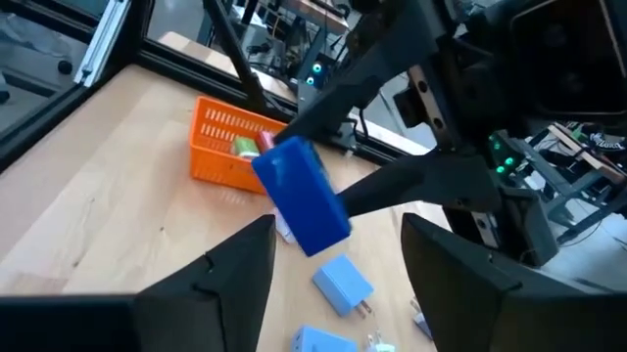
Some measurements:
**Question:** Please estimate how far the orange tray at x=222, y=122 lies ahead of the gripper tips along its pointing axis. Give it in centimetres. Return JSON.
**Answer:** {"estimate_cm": 35.5}

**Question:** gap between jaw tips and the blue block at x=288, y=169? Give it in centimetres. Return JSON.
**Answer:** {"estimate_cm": 3.0}

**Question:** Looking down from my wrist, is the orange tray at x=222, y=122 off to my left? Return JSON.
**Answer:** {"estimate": true}

